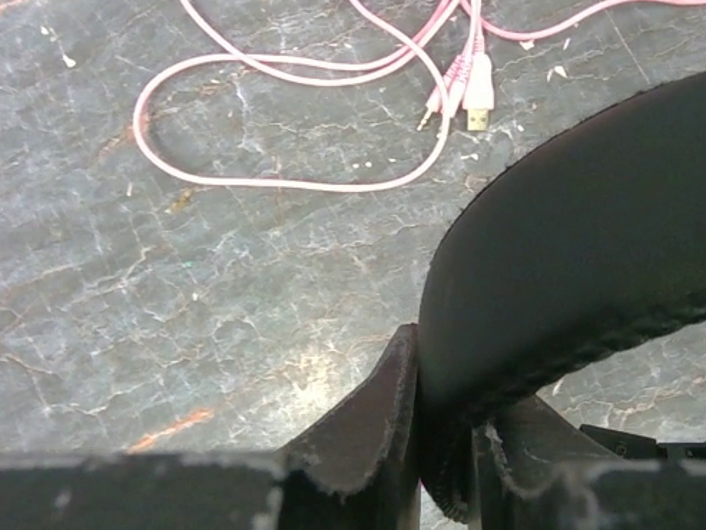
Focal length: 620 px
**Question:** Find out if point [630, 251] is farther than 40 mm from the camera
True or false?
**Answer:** True.

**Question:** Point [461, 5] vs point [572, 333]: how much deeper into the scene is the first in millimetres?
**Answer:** 284

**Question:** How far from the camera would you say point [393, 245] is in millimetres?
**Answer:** 351

